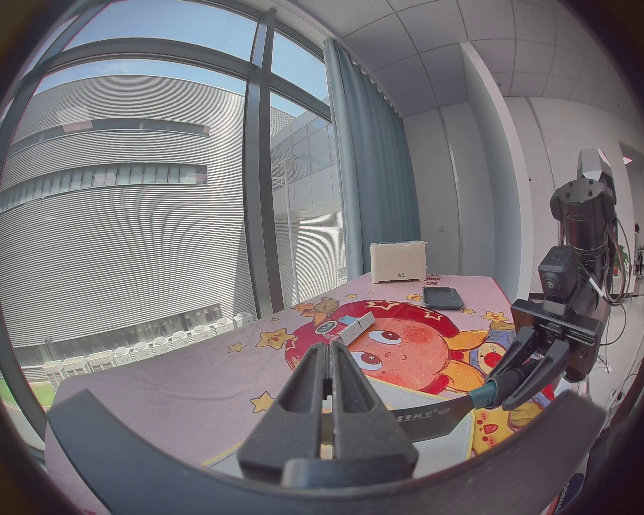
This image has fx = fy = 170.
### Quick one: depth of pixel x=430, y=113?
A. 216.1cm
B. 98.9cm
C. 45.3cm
A.

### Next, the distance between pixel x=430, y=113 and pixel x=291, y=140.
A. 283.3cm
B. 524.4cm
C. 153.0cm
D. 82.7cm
A.

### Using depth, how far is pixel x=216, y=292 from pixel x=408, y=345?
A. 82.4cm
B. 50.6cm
A.

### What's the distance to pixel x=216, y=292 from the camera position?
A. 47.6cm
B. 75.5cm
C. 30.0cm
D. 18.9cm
B.

